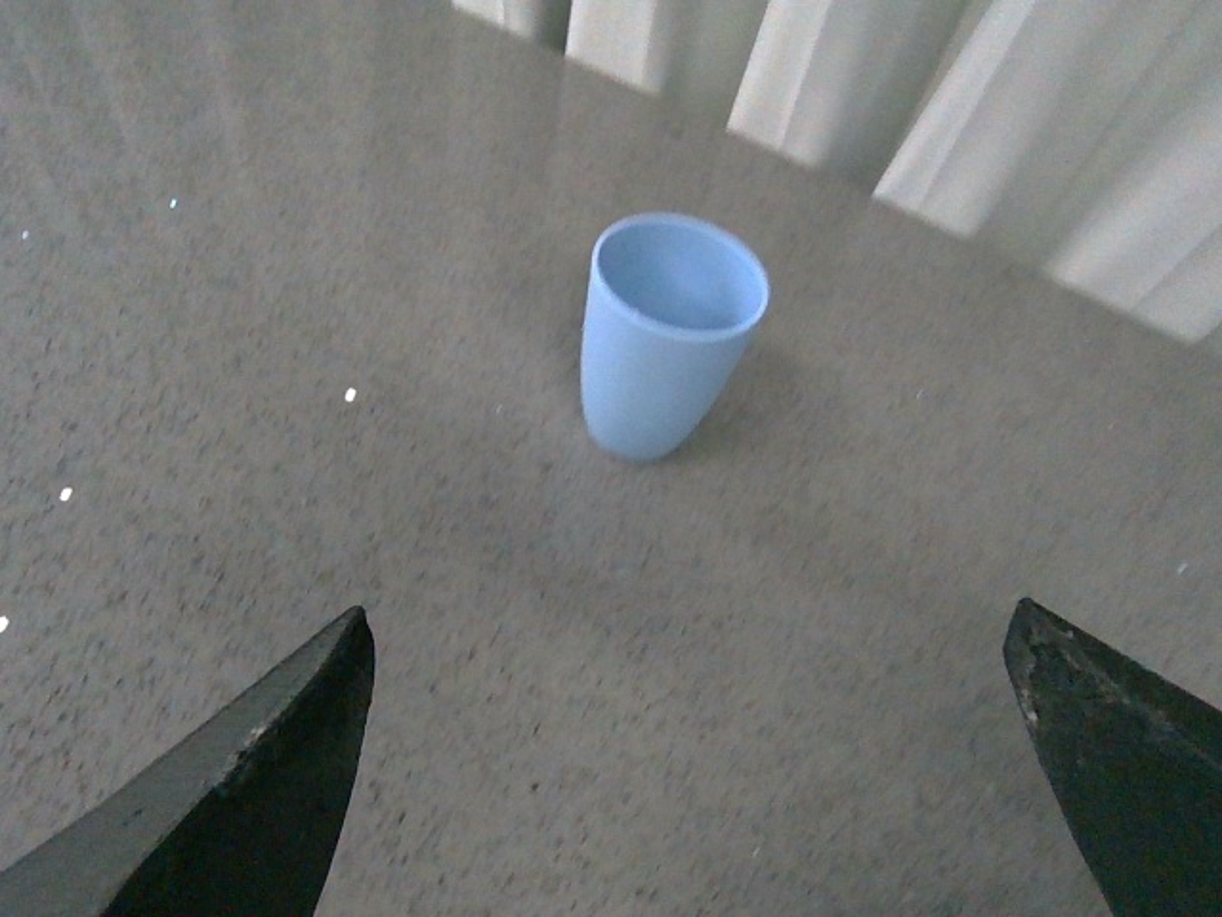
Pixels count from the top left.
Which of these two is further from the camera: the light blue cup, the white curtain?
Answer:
white curtain
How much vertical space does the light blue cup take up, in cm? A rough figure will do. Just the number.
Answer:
11
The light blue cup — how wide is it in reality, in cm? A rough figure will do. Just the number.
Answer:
7
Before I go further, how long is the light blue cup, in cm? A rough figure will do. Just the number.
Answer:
12
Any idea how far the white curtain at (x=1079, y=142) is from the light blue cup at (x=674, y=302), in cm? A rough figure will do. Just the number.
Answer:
36
